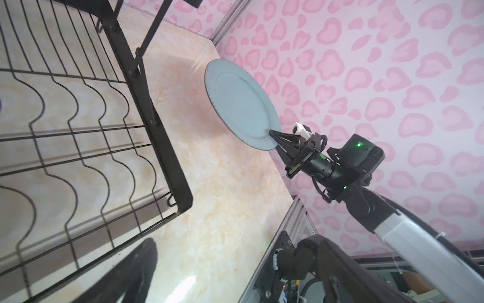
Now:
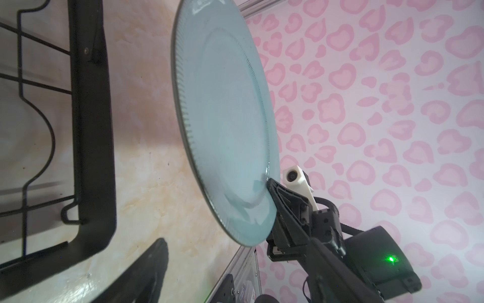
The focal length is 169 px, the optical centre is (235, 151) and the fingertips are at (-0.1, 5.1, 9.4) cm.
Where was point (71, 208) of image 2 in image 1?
[171, 198]
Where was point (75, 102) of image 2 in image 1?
[154, 148]
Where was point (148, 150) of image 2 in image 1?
[195, 160]
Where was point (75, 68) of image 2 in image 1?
[148, 131]
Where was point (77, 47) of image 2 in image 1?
[147, 121]
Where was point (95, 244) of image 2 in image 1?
[185, 208]
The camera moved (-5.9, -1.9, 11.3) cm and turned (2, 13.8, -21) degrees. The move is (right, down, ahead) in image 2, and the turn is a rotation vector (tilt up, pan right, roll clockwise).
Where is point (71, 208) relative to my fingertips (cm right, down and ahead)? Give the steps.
Same point in image 1: (171, 198)
Lens distortion: small
With the camera's turn undone = (171, 198) rotated by (-2, -13.8, 21) degrees = (102, 173)
Disparity in y = 173 - 208 = -35 px
Pixels from centre = 173 - 151 = 22 px
Depth = (focal length * move down - pixels from centre * move ahead) / disparity = (169 * (-1.9) - 22 * 11.3) / (-35) = (-321.1 - 248.6) / (-35) = -569.7 / (-35) = 16.3 cm
Right of the camera ≈ -15.8 cm
Down from the camera ≈ 5.2 cm
From the fingertips = (right, down, depth) - fingertips = (-15.8, 5.2, 16.3) - (-0.1, 5.1, 9.4) = (-15.7, 0.1, 6.9) cm
Between the fingers? no
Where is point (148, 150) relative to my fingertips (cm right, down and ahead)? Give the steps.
Same point in image 1: (195, 160)
Lens distortion: small
With the camera's turn undone = (195, 160) rotated by (-2, -13.8, 21) degrees = (148, 143)
Disparity in y = 143 - 150 = -7 px, too small to triangulate
Depth by eye ≈ 25.4 cm
Right of the camera = (x - centre x) * depth / focal length = (148 - 235) * 25.4 / 169 = -13.1 cm
Down from the camera = (y - centre y) * depth / focal length = (150 - 151) * 25.4 / 169 = -0.2 cm
From the fingertips = (right, down, depth) - fingertips = (-13.1, -0.2, 25.4) - (-0.1, 5.1, 9.4) = (-13.0, -5.3, 16.0) cm
Between the fingers? no
